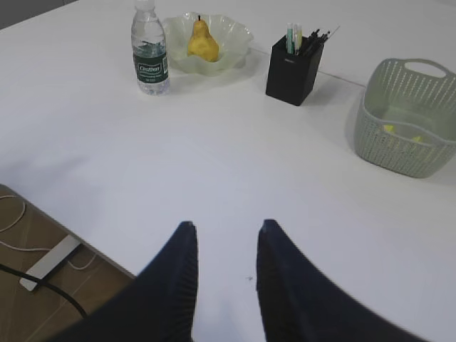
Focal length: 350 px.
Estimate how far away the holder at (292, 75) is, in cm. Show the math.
Real size ≈ 8.7 cm
Edge pixels: (269, 66), (315, 76)
Size in pixels = √((315 - 269)² + (76 - 66)²) = 47 px
Depth = focal length · real size / size in pixels = 350 · 8.7 / 47 = 64.8 cm
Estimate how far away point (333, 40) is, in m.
0.863
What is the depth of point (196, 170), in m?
0.538
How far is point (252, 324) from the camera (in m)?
0.381
